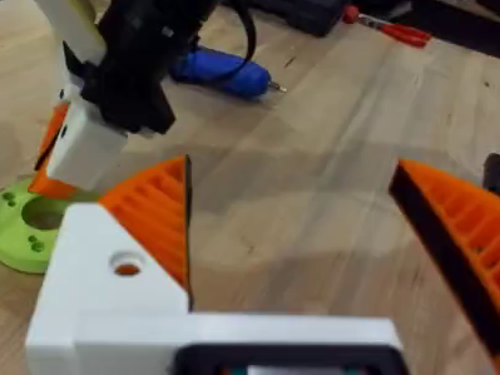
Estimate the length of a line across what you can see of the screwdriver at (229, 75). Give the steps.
Actual size ≈ 4.5 cm
Edge pixels: (225, 92), (235, 56)
Apparent size = √((235 - 225)² + (92 - 56)²) = 37 px
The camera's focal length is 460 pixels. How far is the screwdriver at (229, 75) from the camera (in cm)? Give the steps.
Depth = focal length × actual size / apparent size = 460 × 4.5 / 37 = 55.9 cm
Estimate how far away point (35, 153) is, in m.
0.433
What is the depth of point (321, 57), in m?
0.716
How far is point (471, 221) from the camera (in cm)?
15.0
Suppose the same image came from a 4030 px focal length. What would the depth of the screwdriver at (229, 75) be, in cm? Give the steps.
Depth = focal length × actual size / apparent size = 4030 × 4.5 / 37 = 490.1 cm
